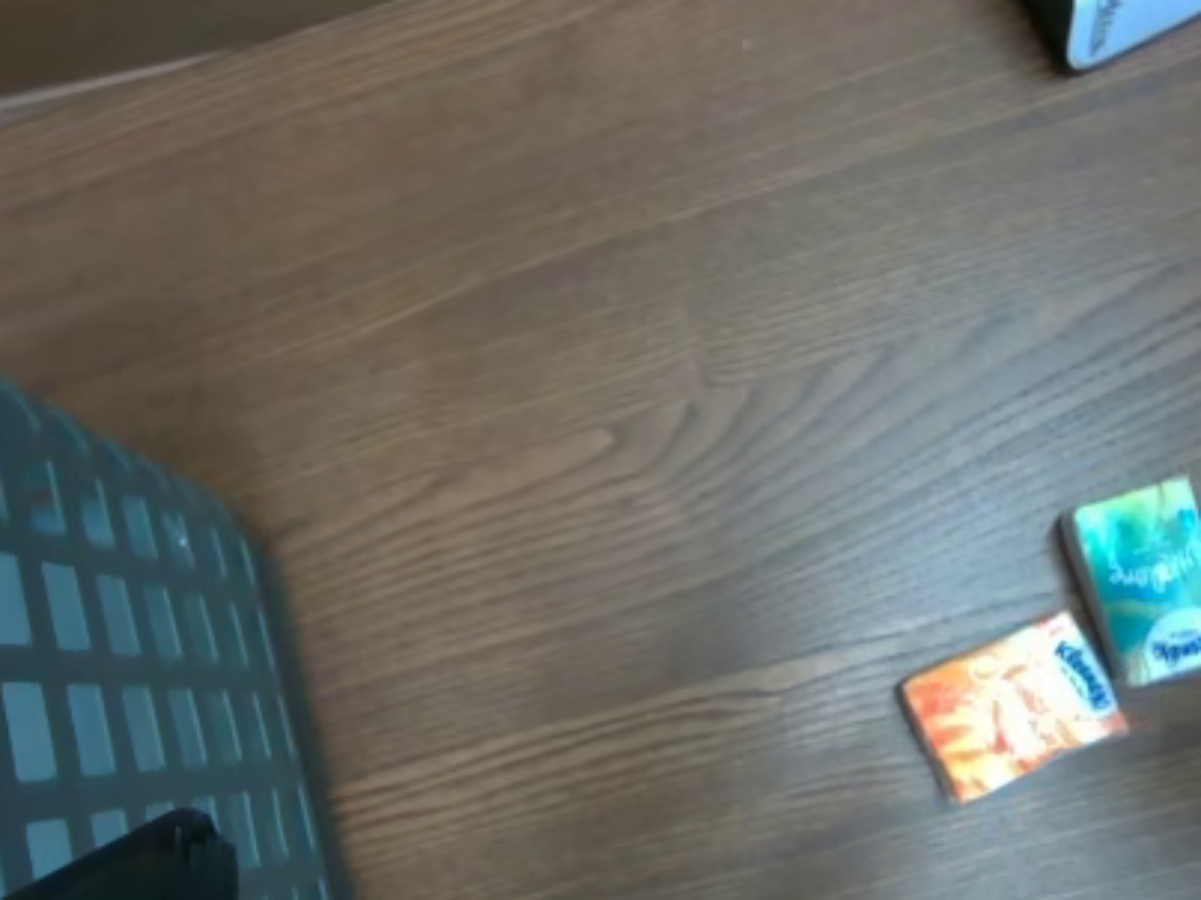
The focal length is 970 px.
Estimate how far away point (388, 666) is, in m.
0.435
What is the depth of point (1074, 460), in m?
0.420
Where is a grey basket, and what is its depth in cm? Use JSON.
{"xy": [43, 672], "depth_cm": 25.4}
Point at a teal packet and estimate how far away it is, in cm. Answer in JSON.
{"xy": [1136, 534], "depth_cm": 38.2}
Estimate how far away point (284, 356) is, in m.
0.466
